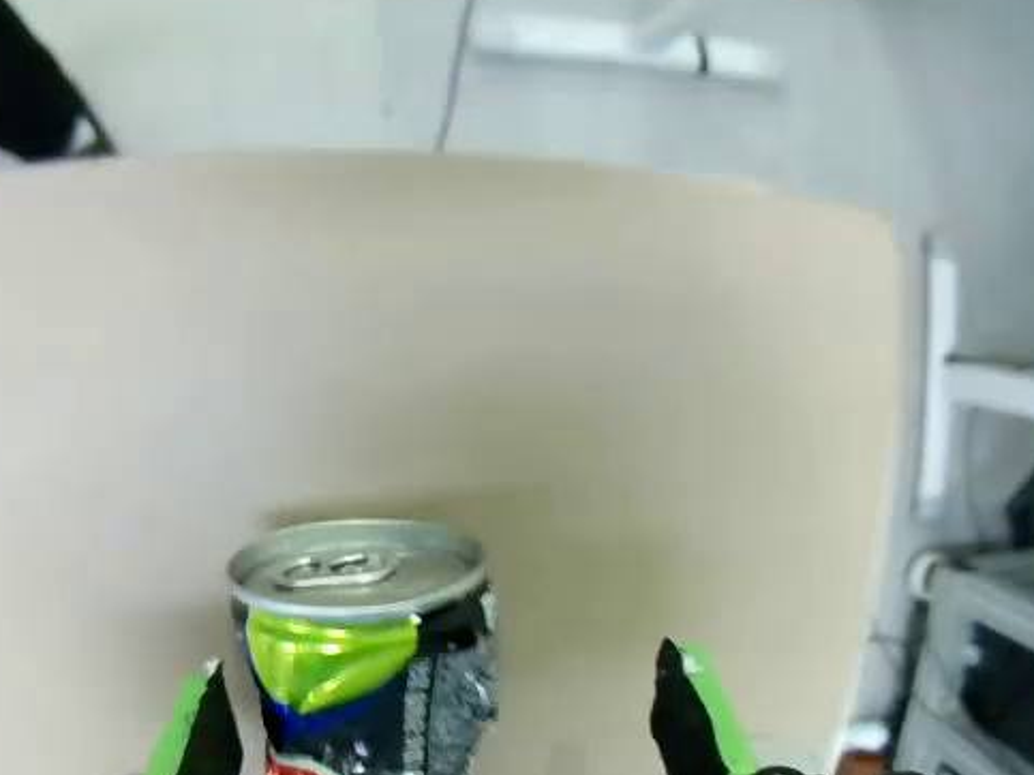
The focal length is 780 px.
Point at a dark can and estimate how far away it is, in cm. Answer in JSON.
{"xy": [362, 615], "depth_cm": 13.6}
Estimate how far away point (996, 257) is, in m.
1.058
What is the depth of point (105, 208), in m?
0.152
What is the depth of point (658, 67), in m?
0.941
